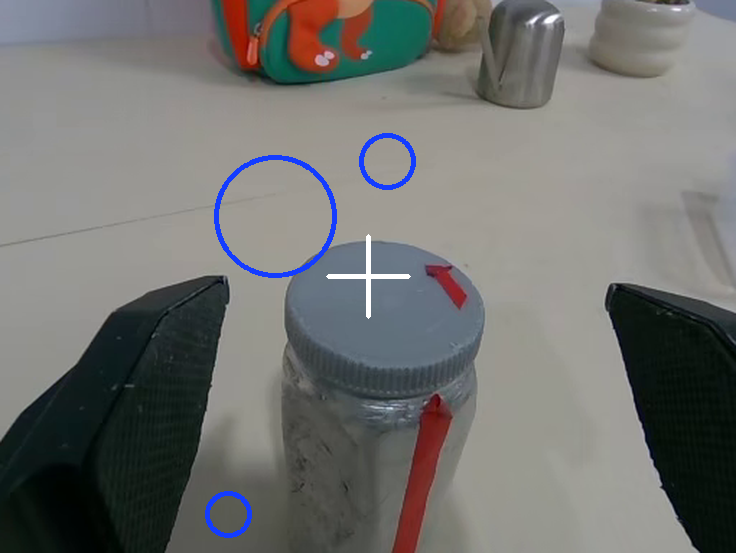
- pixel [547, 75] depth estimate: 50.7 cm
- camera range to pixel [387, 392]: 11.5 cm
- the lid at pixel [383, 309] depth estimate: 12.5 cm
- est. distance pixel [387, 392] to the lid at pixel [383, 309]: 1.9 cm
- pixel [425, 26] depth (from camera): 57.2 cm
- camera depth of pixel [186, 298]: 8.6 cm
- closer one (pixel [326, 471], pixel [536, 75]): pixel [326, 471]
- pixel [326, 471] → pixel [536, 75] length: 46.2 cm
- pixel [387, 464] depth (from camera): 12.7 cm
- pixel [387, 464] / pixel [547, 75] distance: 46.8 cm
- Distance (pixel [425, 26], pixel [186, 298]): 55.6 cm
